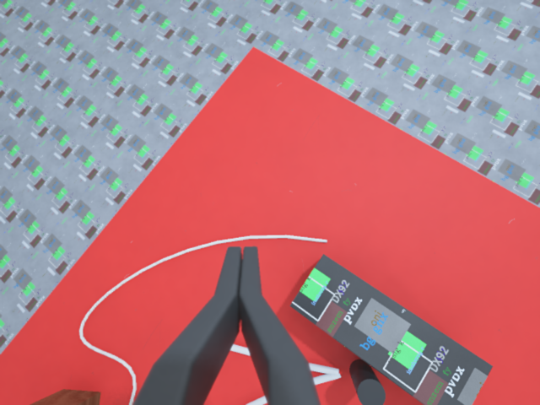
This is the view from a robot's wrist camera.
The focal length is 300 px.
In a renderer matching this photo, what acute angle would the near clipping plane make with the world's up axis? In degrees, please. 74
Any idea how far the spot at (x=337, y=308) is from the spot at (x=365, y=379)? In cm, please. 5.4
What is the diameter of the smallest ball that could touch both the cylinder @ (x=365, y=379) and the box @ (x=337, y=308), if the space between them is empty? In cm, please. 0.5
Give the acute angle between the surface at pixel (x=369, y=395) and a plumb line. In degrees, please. 90
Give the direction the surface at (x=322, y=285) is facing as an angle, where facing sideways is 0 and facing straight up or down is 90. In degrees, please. 90
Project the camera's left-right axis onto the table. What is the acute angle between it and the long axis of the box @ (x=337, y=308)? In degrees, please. 35
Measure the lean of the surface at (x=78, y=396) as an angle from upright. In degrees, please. 0
